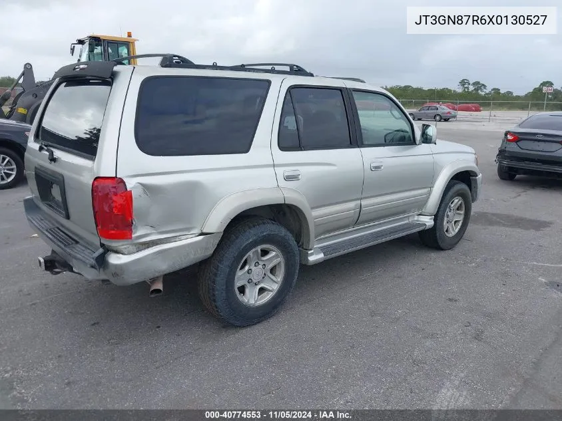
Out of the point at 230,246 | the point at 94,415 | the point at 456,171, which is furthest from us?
the point at 456,171

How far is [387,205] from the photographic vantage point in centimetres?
443

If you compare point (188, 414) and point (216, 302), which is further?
point (216, 302)

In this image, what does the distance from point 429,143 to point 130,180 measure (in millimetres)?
3301

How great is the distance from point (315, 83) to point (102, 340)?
104 inches

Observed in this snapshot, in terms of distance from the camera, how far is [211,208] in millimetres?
3078

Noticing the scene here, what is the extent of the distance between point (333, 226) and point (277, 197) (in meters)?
0.82

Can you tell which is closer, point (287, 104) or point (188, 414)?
point (188, 414)

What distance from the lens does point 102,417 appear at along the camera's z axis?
2.54 m

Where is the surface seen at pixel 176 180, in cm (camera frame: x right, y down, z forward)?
(-66, -19, 290)

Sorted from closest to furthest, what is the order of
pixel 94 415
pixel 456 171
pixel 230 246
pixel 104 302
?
1. pixel 94 415
2. pixel 230 246
3. pixel 104 302
4. pixel 456 171

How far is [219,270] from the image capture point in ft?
10.4

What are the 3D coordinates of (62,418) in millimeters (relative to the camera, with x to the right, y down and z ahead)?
(-1211, 1150, 2522)

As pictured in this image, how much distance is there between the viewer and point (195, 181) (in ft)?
9.78

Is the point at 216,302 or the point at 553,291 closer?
the point at 216,302

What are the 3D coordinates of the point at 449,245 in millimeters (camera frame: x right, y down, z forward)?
(1959, 411, 5303)

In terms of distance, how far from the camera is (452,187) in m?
5.16

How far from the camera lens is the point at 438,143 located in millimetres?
5194

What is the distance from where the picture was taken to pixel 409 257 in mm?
5100

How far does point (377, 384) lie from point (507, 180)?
28.3 feet

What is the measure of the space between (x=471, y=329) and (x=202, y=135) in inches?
98.7

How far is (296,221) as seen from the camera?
12.3 feet

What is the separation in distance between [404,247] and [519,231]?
6.45ft
